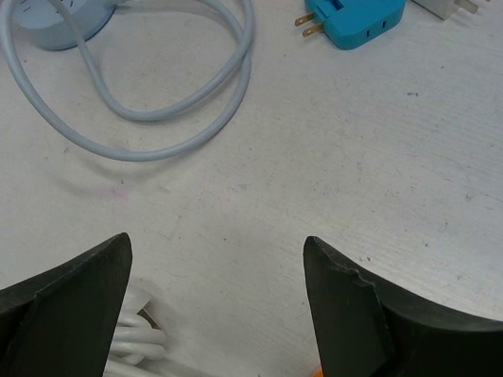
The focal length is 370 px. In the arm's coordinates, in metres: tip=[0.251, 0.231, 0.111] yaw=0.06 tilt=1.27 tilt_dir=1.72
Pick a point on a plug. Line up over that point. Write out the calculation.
Plug: pixel (355, 7)
Spot straight below the gripper: (263, 283)
Error right in the image: about 0.076 m
Error up in the image: about 0.189 m
Image right, in the arm's axes = (cos(yaw), sin(yaw)) = (cos(0.06), sin(0.06)) = (0.998, 0.060)
Image up, in the arm's axes = (-sin(yaw), cos(yaw)) = (-0.060, 0.998)
Move = error right * image right + error up * image up = 0.076 * (0.998, 0.060) + 0.189 * (-0.060, 0.998) = (0.065, 0.193) m
Goal = tip + move = (0.251, 0.231) + (0.065, 0.193) = (0.316, 0.424) m
Distance to move = sqrt(0.065^2 + 0.193^2) = 0.204 m
Lined up before the move (within 0.02 m)? 0.204 >= 0.02, so no
